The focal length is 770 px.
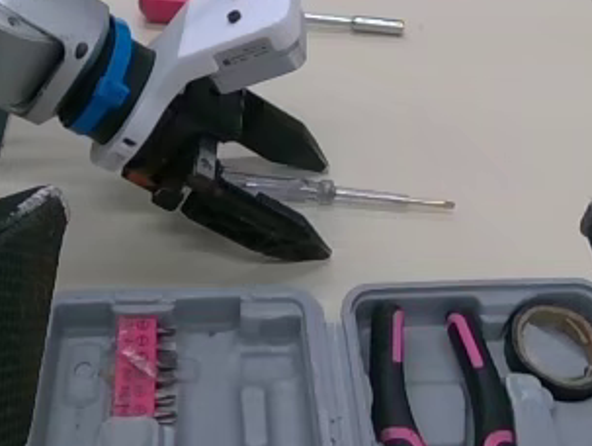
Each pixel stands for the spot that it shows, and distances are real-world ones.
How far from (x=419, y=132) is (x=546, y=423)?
0.185 meters

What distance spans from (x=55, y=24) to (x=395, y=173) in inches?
7.56

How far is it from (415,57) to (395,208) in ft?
0.449

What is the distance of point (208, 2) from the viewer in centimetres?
32.2

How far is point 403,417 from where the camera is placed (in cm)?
29.0

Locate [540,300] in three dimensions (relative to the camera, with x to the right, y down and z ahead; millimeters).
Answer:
(105, 33, 335)

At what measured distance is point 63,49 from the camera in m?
0.296

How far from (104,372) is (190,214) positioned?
7.5 cm

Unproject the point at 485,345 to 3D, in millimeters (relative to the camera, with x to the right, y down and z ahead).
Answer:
(76, 49, 315)

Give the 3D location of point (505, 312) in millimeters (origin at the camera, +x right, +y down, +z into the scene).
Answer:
(89, 37, 332)

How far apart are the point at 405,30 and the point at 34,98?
27.4 cm

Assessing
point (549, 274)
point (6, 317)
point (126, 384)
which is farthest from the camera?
point (549, 274)

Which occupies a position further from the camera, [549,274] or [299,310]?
[549,274]

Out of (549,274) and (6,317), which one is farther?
(549,274)

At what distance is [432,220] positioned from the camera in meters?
0.384

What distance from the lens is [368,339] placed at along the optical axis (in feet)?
1.070

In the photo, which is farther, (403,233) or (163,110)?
(403,233)

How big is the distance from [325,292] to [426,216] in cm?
7.3

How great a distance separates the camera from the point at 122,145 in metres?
0.318

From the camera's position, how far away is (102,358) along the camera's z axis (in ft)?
1.045

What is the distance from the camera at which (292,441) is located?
292 mm

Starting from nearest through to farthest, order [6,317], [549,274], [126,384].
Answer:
1. [6,317]
2. [126,384]
3. [549,274]

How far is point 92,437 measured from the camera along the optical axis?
0.295 meters
